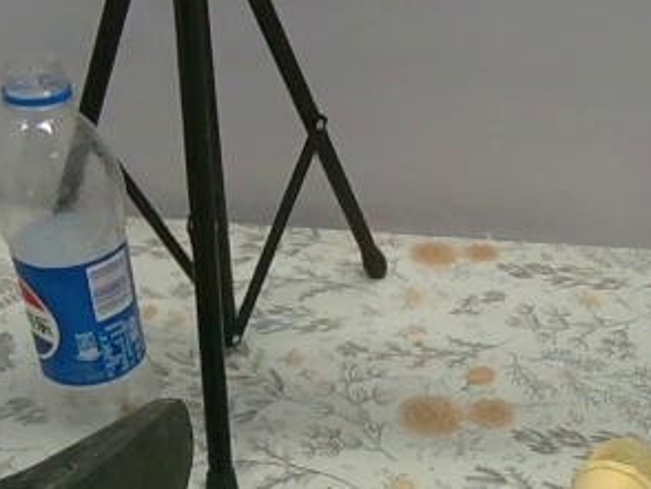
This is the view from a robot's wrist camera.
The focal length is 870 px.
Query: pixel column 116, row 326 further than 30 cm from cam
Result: Yep
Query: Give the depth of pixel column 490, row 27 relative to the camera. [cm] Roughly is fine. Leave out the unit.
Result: 68
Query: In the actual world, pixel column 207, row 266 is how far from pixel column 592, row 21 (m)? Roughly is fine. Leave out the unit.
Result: 0.38
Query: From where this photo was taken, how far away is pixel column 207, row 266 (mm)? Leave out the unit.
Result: 466
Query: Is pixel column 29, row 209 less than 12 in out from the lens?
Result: Nope
